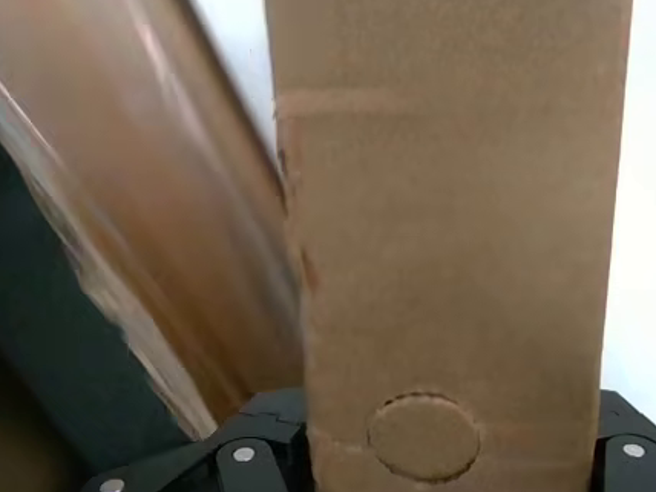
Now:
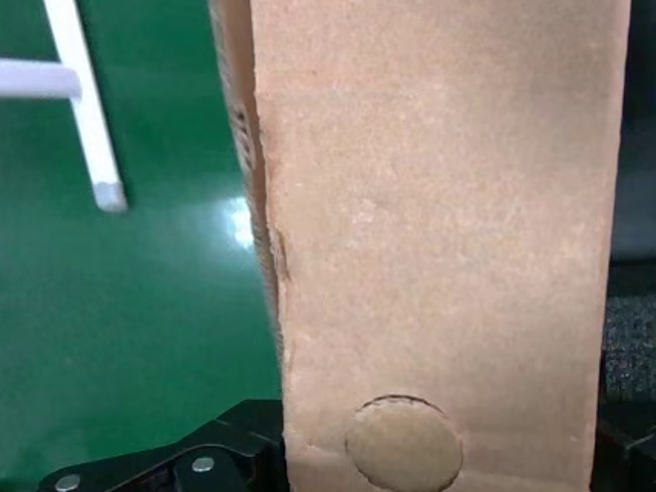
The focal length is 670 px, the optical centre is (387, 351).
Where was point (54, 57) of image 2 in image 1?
out of view
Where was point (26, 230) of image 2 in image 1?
out of view
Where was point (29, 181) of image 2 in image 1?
out of view
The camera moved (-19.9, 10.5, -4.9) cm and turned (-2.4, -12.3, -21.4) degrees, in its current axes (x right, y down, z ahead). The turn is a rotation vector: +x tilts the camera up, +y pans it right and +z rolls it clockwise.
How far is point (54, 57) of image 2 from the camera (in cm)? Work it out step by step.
Same point in image 1: out of view, so can't triangulate
Depth by eye ≈ 128.0 cm
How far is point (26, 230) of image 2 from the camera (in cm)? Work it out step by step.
Same point in image 1: out of view, so can't triangulate
Depth by eye ≈ 148.6 cm
